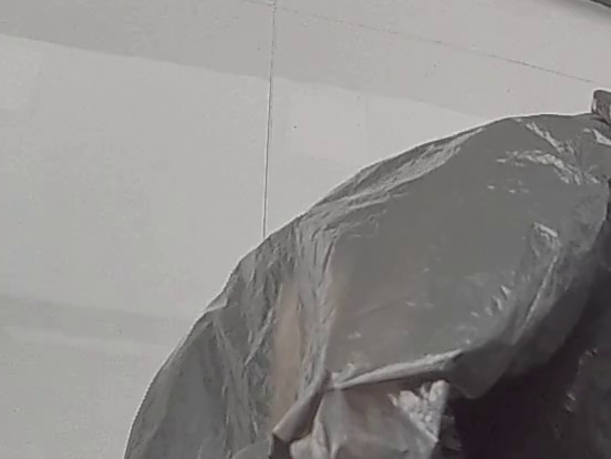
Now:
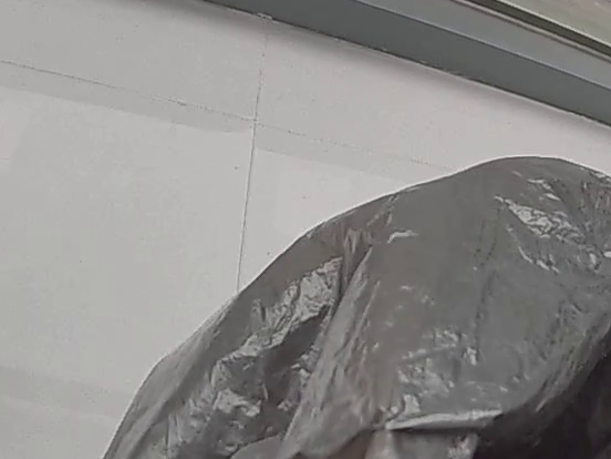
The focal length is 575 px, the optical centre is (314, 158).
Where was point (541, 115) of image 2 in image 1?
[559, 1]
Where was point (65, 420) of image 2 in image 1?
[105, 291]
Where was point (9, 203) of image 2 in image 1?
[37, 91]
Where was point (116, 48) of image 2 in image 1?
out of view
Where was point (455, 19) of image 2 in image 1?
out of view
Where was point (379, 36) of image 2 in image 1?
out of view
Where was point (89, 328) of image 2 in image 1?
[123, 202]
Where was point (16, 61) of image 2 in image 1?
out of view
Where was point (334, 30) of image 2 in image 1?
out of view
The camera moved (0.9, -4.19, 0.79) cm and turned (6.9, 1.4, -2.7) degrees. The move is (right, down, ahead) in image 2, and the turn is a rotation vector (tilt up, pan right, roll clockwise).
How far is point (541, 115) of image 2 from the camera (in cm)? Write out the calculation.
Match in image 1: (559, 1)
Lens distortion: too large to triangulate
Depth ~ 65.7 cm
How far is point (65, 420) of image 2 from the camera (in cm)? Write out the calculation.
Match in image 1: (105, 291)
Lens distortion: too large to triangulate
Depth ~ 30.1 cm
